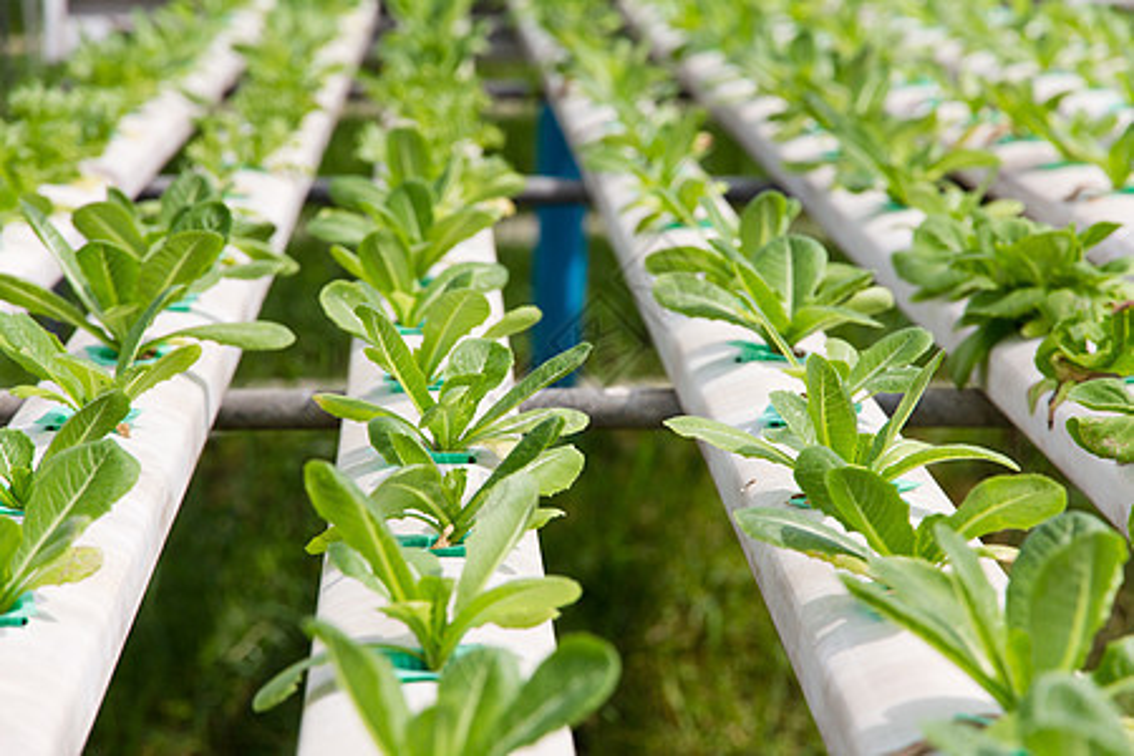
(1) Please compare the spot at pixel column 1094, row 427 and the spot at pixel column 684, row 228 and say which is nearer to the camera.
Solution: the spot at pixel column 1094, row 427
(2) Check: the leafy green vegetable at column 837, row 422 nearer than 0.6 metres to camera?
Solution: no
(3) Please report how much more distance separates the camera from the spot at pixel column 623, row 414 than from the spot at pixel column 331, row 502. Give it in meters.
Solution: 0.36 metres
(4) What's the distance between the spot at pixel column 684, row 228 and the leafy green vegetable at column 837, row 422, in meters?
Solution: 0.46 metres
